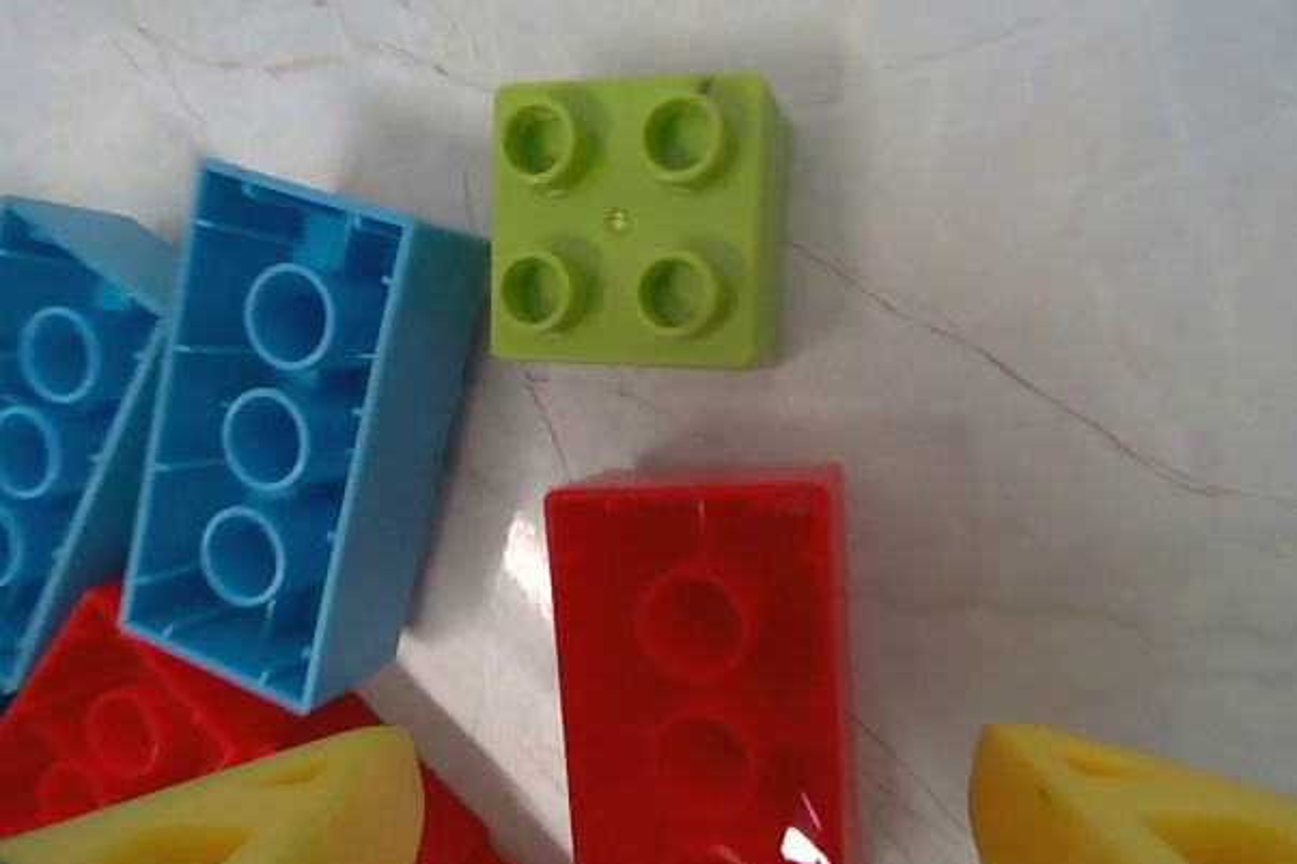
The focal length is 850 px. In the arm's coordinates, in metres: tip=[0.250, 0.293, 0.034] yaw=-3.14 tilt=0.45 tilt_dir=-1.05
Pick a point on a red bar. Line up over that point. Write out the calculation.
Red bar: pixel (701, 686)
Spot straight below the gripper: (702, 753)
Gap right in the image ~ 0.000 m
Gap up in the image ~ 0.008 m
Image right, in the arm's axes = (cos(yaw), sin(yaw)) = (cos(-3.14), sin(-3.14)) = (-1.000, -0.002)
Image up, in the arm's axes = (-sin(yaw), cos(yaw)) = (0.002, -1.000)
Move = gap right * image right + gap up * image up = 0.000 * (-1.000, -0.002) + 0.008 * (0.002, -1.000) = (0.000, -0.008) m
New position = tip + move = (0.250, 0.293) + (0.000, -0.008) = (0.250, 0.285) m
Length of the move = sqrt(0.000**2 + (-0.008)**2) = 0.008 m
Lined up already (within 0.02 m)? 0.008 < 0.02, so yes
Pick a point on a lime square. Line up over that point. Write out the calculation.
Lime square: pixel (636, 218)
Spot straight below the gripper: (702, 753)
Gap right in the image ~ -0.006 m
Gap up in the image ~ 0.061 m
Image right, in the arm's axes = (cos(yaw), sin(yaw)) = (cos(-3.14), sin(-3.14)) = (-1.000, -0.002)
Image up, in the arm's axes = (-sin(yaw), cos(yaw)) = (0.002, -1.000)
Move = gap right * image right + gap up * image up = -0.006 * (-1.000, -0.002) + 0.061 * (0.002, -1.000) = (0.006, -0.061) m
New position = tip + move = (0.250, 0.293) + (0.006, -0.061) = (0.256, 0.232) m
Length of the move = sqrt(0.006**2 + (-0.061)**2) = 0.061 m
Lined up already (within 0.02 m)? 0.061 >= 0.02, so no
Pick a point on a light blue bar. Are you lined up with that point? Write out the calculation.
Light blue bar: pixel (291, 427)
Spot straight below the gripper: (702, 753)
Gap right in the image ~ -0.054 m
Gap up in the image ~ 0.038 m
Image right, in the arm's axes = (cos(yaw), sin(yaw)) = (cos(-3.14), sin(-3.14)) = (-1.000, -0.002)
Image up, in the arm's axes = (-sin(yaw), cos(yaw)) = (0.002, -1.000)
Move = gap right * image right + gap up * image up = -0.054 * (-1.000, -0.002) + 0.038 * (0.002, -1.000) = (0.054, -0.038) m
New position = tip + move = (0.250, 0.293) + (0.054, -0.038) = (0.304, 0.255) m
Length of the move = sqrt(0.054**2 + (-0.038)**2) = 0.066 m
Lined up (within 0.02 m)? 0.066 >= 0.02, so no
